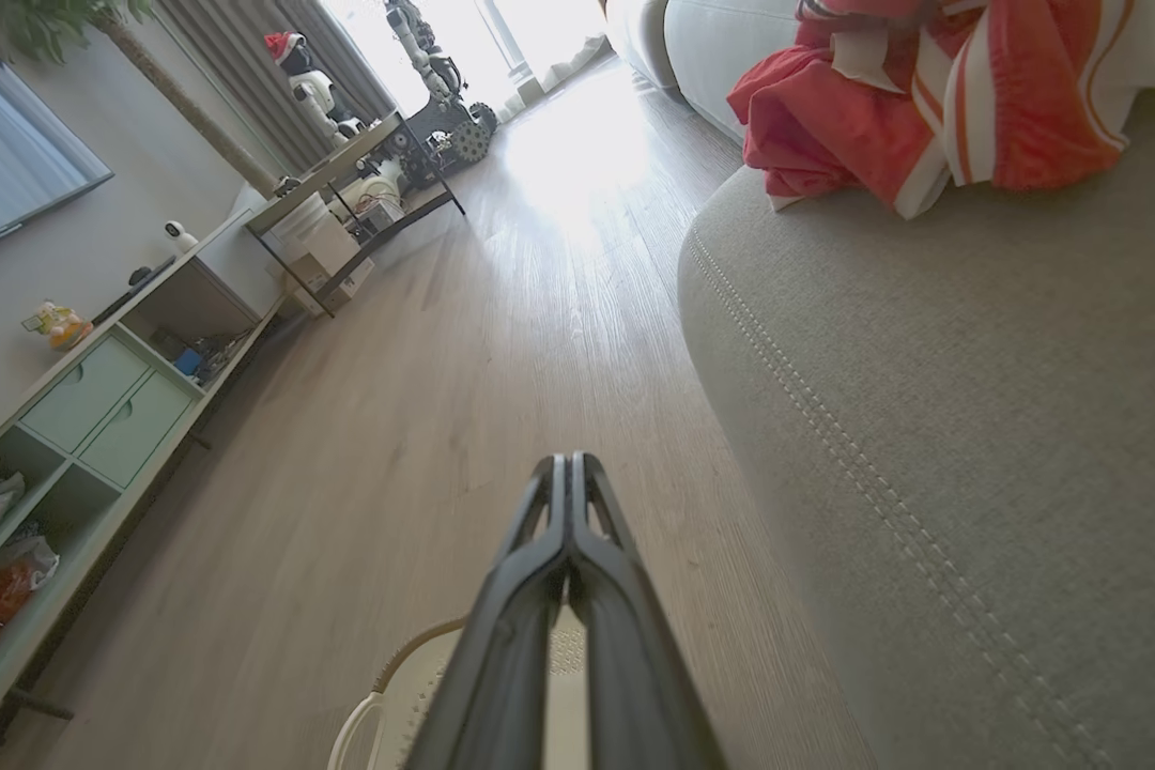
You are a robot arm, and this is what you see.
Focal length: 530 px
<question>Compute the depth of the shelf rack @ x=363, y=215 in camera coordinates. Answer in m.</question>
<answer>I'd say 2.759 meters.</answer>
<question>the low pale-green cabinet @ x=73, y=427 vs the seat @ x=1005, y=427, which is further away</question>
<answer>The low pale-green cabinet, it's more distant.</answer>
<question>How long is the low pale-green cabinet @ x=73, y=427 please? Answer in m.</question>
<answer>Roughly 0.354 meters at its longest.</answer>
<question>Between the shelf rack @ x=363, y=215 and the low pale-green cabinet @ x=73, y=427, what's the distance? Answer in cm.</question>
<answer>Straight line: 171.4 centimeters.</answer>
